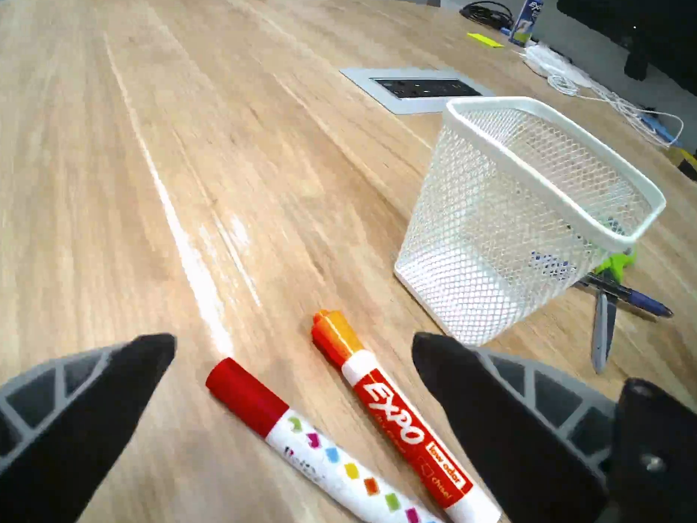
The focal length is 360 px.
Please work out how wide the red cap at column 231, row 382 is.
Answer: 1.7 cm
Depth-wise, which is further back, the red cap at column 231, row 382 or the marker at column 360, row 490?
a) the red cap
b) the marker
Answer: a
Can u tell how long the red cap at column 231, row 382 is
a) 1.0 cm
b) 3.5 cm
c) 1.9 cm
Answer: b
